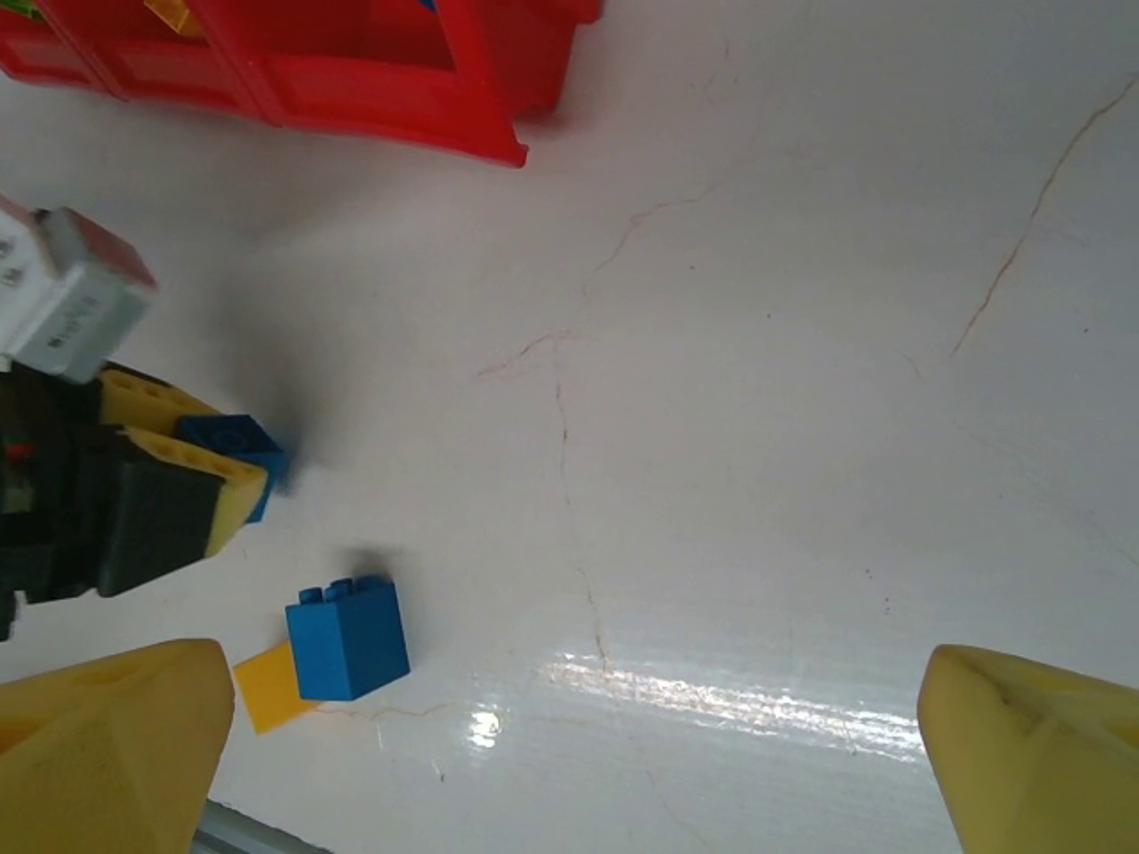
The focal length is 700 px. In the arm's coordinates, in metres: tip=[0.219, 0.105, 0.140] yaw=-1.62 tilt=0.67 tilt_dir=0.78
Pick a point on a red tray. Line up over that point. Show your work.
Red tray: at (358, 86)
Going straight down, the gripper lands at: (798, 529)
Gap right in the image ≈ -0.137 m
Gap up in the image ≈ 0.144 m
Image right, in the arm's axes = (cos(yaw), sin(yaw)) = (cos(-1.62), sin(-1.62)) = (-0.049, -0.999)
Image up, in the arm's axes = (-sin(yaw), cos(yaw)) = (0.999, -0.049)
Move = gap right × image right + gap up × image up = -0.137 × (-0.049, -0.999) + 0.144 × (0.999, -0.049) = (0.151, 0.130) m
New position = tip + move = (0.219, 0.105) + (0.151, 0.130) = (0.370, 0.235) m
Length of the move = √(0.151² + 0.130²) = 0.199 m
Lined up before moving (within 0.02 m)? 0.199 ≥ 0.02, so no
